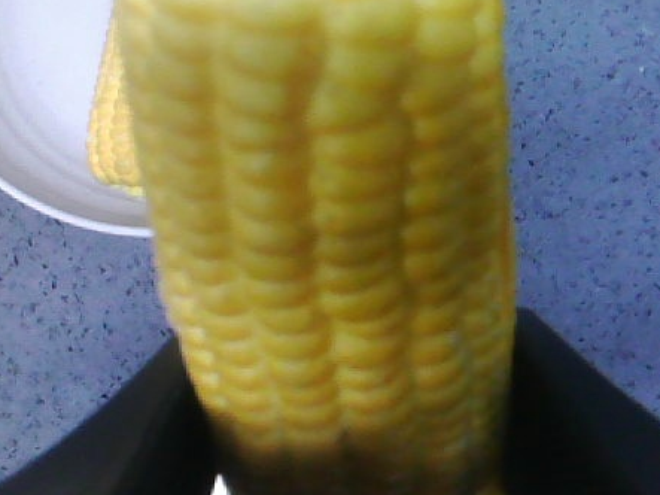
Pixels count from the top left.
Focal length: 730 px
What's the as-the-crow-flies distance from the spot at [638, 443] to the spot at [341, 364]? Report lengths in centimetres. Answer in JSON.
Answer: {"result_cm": 3.3}
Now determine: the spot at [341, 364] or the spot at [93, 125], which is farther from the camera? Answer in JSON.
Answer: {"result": "spot at [93, 125]"}
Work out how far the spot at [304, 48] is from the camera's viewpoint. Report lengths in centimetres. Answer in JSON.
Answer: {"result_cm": 6.6}
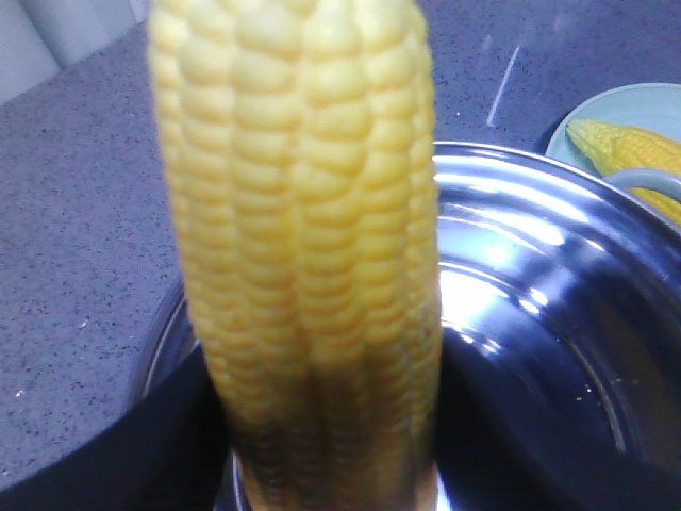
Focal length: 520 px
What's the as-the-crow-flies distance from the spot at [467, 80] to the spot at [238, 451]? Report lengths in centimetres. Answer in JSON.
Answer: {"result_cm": 37.8}
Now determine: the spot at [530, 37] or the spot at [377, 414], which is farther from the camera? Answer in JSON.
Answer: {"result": "spot at [530, 37]"}
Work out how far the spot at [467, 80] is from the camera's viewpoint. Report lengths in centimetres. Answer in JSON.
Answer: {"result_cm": 41.7}
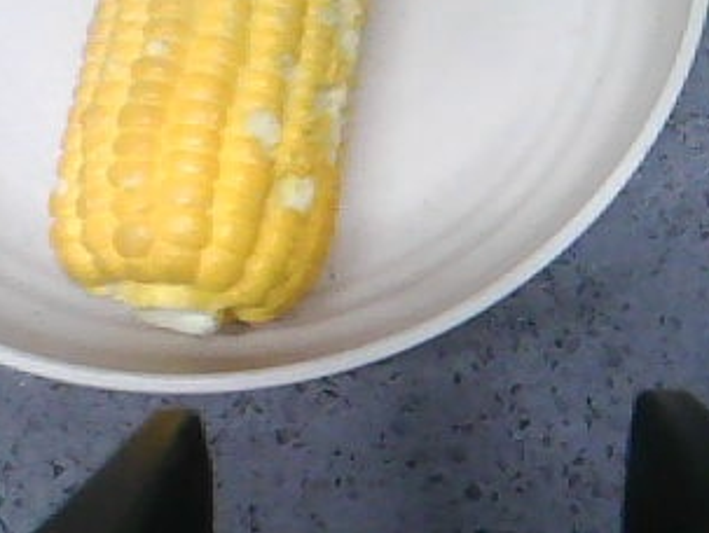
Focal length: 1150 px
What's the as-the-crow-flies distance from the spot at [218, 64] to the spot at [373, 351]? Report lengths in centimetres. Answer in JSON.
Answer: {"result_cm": 5.3}
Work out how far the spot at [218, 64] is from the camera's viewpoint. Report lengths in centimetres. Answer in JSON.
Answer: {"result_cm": 18.5}
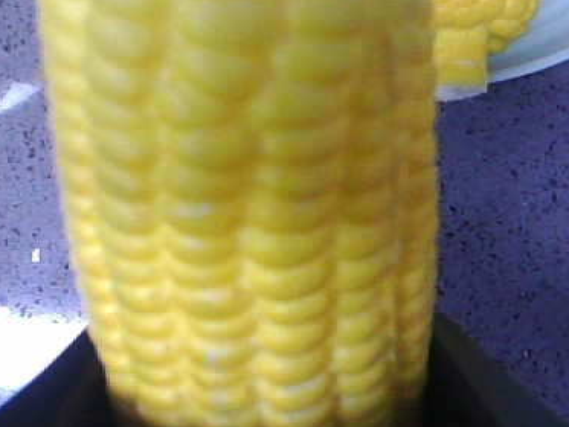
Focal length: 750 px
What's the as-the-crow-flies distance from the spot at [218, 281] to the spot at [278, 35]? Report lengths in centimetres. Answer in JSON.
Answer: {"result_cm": 2.7}
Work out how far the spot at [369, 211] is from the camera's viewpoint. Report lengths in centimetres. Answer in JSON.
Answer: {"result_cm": 8.0}
